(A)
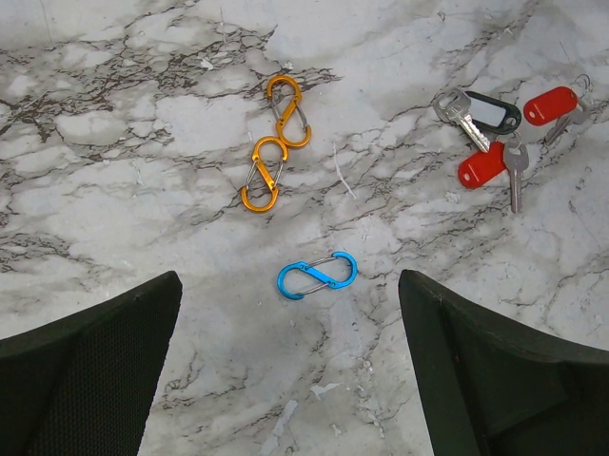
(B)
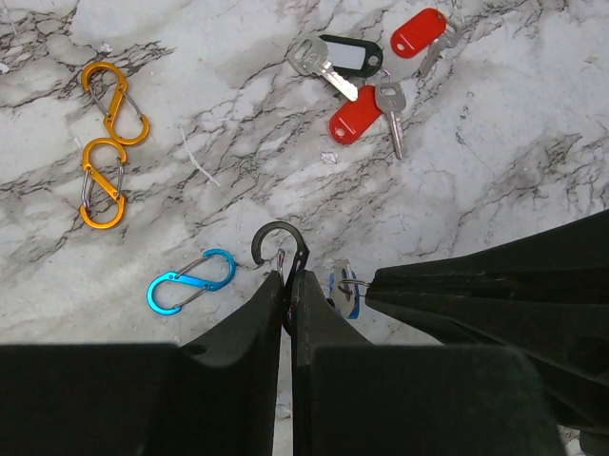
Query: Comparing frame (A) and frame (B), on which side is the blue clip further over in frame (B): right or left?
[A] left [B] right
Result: A
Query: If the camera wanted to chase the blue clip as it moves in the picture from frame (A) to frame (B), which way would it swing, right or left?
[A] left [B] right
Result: A
